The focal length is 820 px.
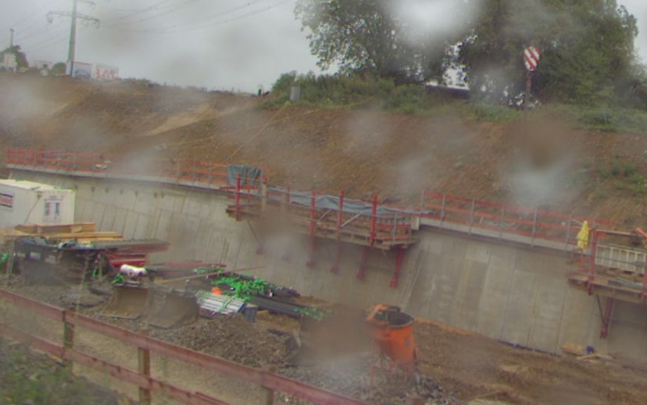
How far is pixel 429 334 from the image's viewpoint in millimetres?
29303

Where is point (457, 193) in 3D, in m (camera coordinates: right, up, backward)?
(6.83, 0.40, -40.95)

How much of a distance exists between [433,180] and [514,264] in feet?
33.2

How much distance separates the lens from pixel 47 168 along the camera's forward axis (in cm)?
6165

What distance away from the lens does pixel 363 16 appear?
69.1m

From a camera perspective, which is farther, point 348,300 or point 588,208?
point 348,300

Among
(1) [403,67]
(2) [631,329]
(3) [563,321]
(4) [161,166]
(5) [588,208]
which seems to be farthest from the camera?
(1) [403,67]

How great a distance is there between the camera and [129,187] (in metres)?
54.7

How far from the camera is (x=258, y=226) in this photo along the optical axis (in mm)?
45389

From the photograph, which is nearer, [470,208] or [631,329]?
[631,329]

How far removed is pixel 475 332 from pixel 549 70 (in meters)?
31.5

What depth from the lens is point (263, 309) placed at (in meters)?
32.6

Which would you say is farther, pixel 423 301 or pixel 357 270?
pixel 357 270

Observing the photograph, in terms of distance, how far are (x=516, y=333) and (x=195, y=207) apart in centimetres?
2280

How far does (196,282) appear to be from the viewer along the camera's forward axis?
3750cm

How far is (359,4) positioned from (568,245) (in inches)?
1671

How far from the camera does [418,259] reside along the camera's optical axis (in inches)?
1471

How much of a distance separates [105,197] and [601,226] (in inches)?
1344

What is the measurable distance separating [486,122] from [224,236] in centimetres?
1645

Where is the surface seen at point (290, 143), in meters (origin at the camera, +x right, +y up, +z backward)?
(-2.05, 3.79, -55.16)

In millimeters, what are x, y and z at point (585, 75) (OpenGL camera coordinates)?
(20112, 9437, -60574)

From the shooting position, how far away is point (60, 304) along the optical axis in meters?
29.6

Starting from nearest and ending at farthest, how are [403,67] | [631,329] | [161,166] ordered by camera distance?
[631,329], [161,166], [403,67]
